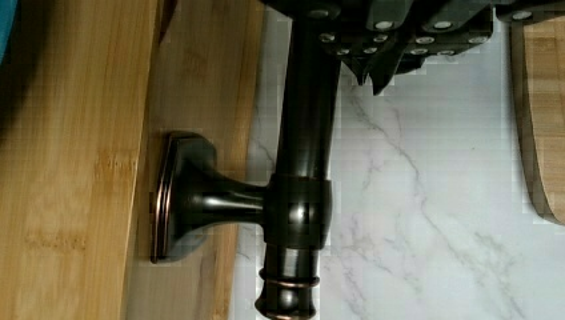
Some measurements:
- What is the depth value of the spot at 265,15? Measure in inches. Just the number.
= 10.1
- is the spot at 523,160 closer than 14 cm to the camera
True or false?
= false
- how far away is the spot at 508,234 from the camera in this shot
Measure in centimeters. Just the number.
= 22.9
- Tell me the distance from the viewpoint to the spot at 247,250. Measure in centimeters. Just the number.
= 25.2
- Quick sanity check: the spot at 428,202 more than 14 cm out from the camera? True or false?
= true
